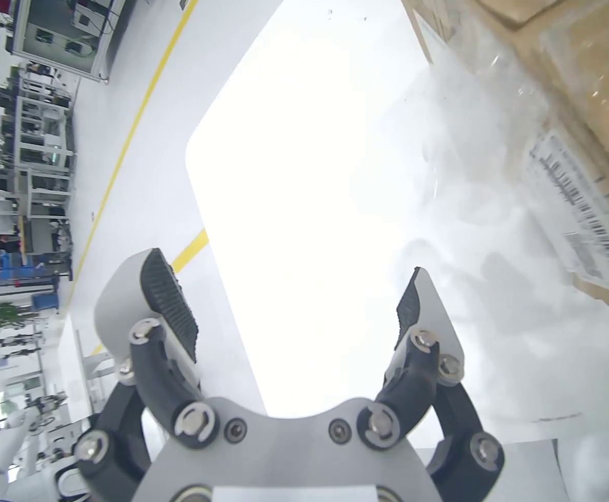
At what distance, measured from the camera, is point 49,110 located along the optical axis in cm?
338.6

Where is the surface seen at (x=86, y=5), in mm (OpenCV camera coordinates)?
(-1993, -2264, 1910)

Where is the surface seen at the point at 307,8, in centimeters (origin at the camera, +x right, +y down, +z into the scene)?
(0.4, -32.3, 31.7)

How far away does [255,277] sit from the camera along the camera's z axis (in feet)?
1.280

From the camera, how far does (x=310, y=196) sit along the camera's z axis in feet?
1.068

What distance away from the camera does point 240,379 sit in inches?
54.60

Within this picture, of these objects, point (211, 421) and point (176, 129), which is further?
point (176, 129)

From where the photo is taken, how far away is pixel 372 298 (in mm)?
280

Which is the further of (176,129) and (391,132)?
(176,129)

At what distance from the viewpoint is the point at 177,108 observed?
1667 millimetres

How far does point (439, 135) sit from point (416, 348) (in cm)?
23.2

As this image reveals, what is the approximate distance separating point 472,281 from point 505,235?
0.155 ft

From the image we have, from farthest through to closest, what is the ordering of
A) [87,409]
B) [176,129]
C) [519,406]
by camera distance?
[176,129] → [87,409] → [519,406]

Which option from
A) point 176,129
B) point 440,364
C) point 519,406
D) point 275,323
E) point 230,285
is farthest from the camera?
point 176,129

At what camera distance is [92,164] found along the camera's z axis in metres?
2.848

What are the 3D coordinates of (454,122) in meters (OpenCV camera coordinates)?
(0.139, -0.119, 0.230)

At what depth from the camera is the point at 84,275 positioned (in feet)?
10.677

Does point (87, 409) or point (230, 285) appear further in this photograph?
point (87, 409)

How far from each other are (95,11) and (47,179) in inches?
111.73

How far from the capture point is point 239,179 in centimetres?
40.6

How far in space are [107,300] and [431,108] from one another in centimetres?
29.5

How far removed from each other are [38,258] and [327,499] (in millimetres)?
5542

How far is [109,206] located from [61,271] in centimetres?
237.7
